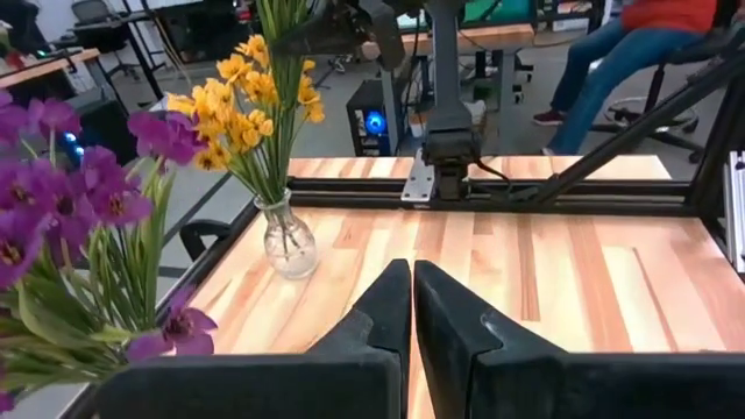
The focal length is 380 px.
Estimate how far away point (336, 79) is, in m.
4.095
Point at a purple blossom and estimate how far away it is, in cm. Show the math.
Pixel: (167, 134)
Edges: (167, 113), (167, 158)
Apparent size = 158 - 113 = 45 px
True size ≈ 2.6 cm
Distance = focal length * true size / apparent size = 380 * 2.6 / 45 = 22.0 cm
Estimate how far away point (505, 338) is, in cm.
6.3
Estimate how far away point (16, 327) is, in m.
0.185
